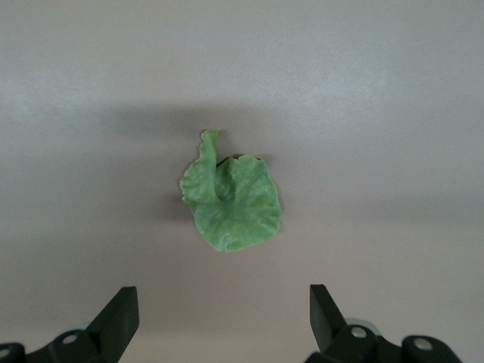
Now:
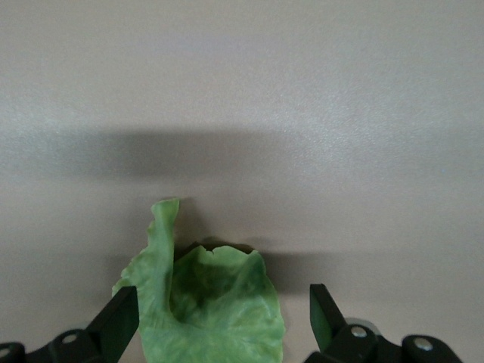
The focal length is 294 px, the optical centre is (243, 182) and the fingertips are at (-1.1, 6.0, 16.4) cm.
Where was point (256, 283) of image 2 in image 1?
[264, 181]
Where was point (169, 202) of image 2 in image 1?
[212, 130]
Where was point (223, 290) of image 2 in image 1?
[244, 183]
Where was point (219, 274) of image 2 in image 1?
[242, 173]
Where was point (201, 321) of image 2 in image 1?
[231, 201]
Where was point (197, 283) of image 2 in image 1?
[229, 179]
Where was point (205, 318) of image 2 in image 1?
[233, 200]
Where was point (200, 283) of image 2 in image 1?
[231, 178]
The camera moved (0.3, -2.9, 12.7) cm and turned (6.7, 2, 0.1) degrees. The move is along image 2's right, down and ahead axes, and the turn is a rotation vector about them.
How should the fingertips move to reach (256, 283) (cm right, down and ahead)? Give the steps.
Match in image 1: (264, 181)
Lens distortion: small
Without the rotation = (264, 181) rotated by (-6.7, -2, -0.1) degrees = (254, 215)
Parallax in y = 215 - 283 = -68 px
Pixels from centre = 215 - 182 = 33 px
Depth = (focal length × move down - pixels from centre × move ahead) / parallax = (294 × (-2.9) - 33 × 12.7) / (-68) = (-852.6 - 419.1) / (-68) = -1271.7 / (-68) = 18.7 cm
Right of the camera = (x - centre x) × depth / focal length = (256 - 243) × 18.7 / 294 = 0.8 cm
Down from the camera = (y - centre y) × depth / focal length = (283 - 182) × 18.7 / 294 = 6.4 cm
From the fingertips = (right, down, depth) - fingertips = (0.8, 6.4, 18.7) - (-1.1, 6.0, 16.4) = (1.9, 0.4, 2.3) cm
Would the fingertips close on that exact spot? no
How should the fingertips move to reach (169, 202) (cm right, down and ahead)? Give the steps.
Match in image 1: (212, 130)
Lens distortion: small
Without the rotation = (212, 130) rotated by (-6.7, -2, -0.1) degrees = (202, 165)
Parallax in y = 165 - 202 = -37 px
Pixels from centre = 165 - 182 = -17 px
Depth = (focal length × move down - pixels from centre × move ahead) / parallax = (294 × (-2.9) - (-17) × 12.7) / (-37) = (-852.6 - (-215.9)) / (-37) = -636.7 / (-37) = 17.2 cm
Right of the camera = (x - centre x) × depth / focal length = (169 - 243) × 17.2 / 294 = -4.3 cm
Down from the camera = (y - centre y) × depth / focal length = (202 - 182) × 17.2 / 294 = 1.2 cm
From the fingertips = (right, down, depth) - fingertips = (-4.3, 1.2, 17.2) - (-1.1, 6.0, 16.4) = (-3.2, -4.8, 0.8) cm
Would the fingertips close on that exact spot? no
